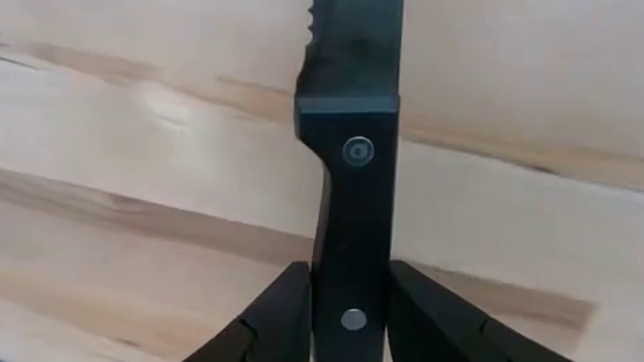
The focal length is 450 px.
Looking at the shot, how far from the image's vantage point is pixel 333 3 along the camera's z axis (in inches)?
3.23

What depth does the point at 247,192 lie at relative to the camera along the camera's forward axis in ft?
0.485

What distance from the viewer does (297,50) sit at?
0.127 m

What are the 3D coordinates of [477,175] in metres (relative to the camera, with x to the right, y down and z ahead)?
(0.046, -0.001, 0.134)

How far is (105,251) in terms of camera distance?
0.167 metres

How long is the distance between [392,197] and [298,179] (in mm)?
57

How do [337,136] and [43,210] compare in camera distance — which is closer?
[337,136]

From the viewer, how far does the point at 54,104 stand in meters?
0.146

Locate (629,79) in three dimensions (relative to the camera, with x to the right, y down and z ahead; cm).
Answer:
(7.9, -2.6, 11.7)

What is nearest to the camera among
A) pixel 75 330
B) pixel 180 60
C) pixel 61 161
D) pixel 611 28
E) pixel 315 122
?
pixel 315 122

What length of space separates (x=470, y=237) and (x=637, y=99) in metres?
0.058

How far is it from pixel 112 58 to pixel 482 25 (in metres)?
0.107

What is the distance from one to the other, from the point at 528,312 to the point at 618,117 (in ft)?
0.222

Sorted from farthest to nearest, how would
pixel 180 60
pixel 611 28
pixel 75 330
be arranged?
pixel 75 330 > pixel 180 60 > pixel 611 28

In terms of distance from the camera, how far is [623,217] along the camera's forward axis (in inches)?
5.18

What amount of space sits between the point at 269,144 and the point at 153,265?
6.9 centimetres

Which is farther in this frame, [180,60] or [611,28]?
[180,60]

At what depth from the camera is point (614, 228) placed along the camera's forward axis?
0.437ft

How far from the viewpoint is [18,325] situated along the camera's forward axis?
0.191 m

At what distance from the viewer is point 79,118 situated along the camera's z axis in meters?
0.146

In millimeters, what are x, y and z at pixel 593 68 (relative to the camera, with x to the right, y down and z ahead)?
(70, -29, 118)

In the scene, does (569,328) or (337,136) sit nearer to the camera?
(337,136)

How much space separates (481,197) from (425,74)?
0.041 metres
